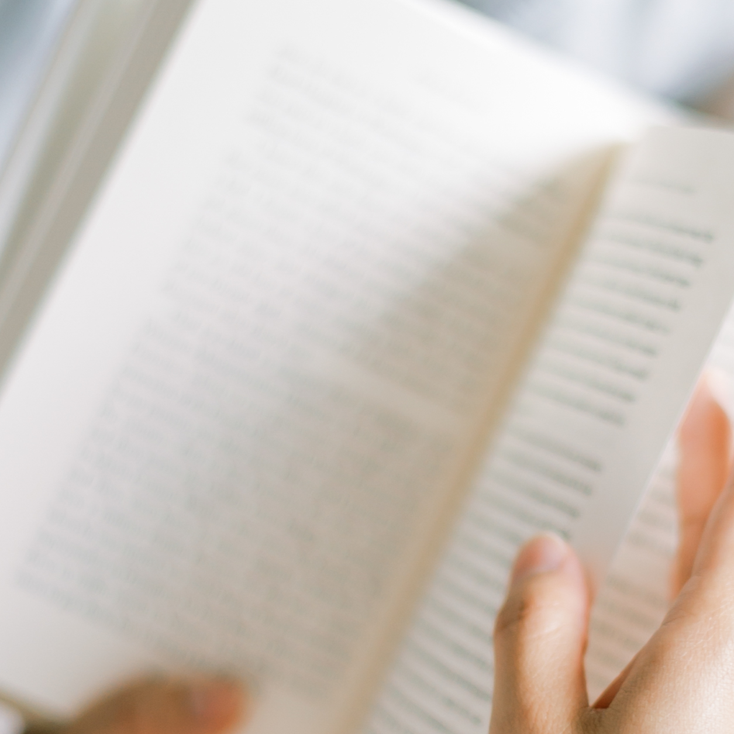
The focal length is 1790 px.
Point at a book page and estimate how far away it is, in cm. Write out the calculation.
Position in the image: (268, 358)
Edge pixels: (65, 712), (451, 11)
Size in the image = √((451 - 65)² + (712 - 11)²) = 800 px
Real size ≈ 22.0 cm
Depth = focal length · real size / size in the image = 1790 · 22.0 / 800 = 49.2 cm
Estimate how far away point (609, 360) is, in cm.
45.6
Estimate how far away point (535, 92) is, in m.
0.49
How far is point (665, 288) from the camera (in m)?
0.45
